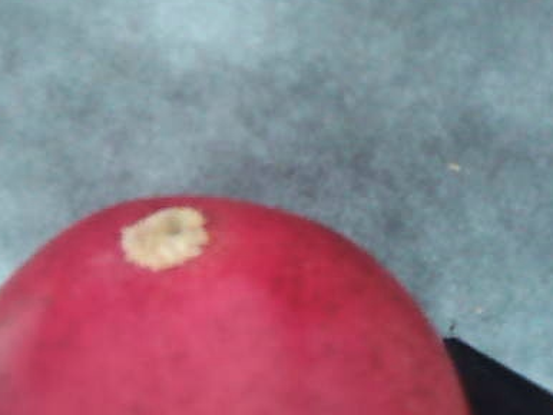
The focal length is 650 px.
Pixel (347, 172) is how far from the camera (centimeters)? Number only. 11.9
How much distance separates the camera from pixel (162, 322) (centimeters)? Number only. 7.3
How far apart are pixel (129, 149) and pixel (550, 39) in real space, point to point (centimeters)? Number only. 7.4
Measure pixel (162, 322) to pixel (308, 57), straight line. (Unit: centimeters) Number only. 5.9
Would you say pixel (129, 149) or pixel (401, 294) is farther from the camera? pixel (129, 149)
What depth would a depth sensor at the camera report for pixel (550, 39) (centimeters)? Number only. 10.8
